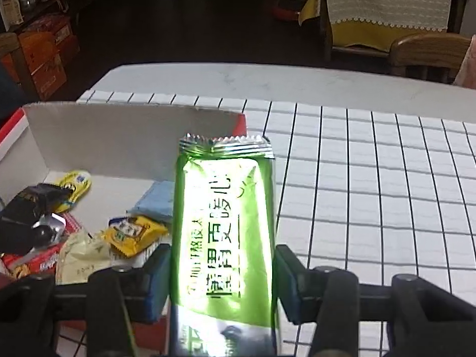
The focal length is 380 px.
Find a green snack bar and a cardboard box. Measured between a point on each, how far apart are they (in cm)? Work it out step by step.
Green snack bar: at (222, 278), depth ≈ 12.9 cm
Cardboard box: at (127, 146), depth ≈ 41.2 cm
Gap in the image plane ≈ 12.5 cm
Depth gap = 41.2 − 12.9 = 28.3 cm
Straight-line distance = √(gap in the image plane² + depth gap²) = √(12.5² + 28.3²) = 30.9 cm
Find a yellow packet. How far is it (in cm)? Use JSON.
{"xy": [130, 235], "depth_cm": 33.4}
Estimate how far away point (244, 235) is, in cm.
13.8
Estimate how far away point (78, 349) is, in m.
0.291
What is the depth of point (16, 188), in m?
0.400
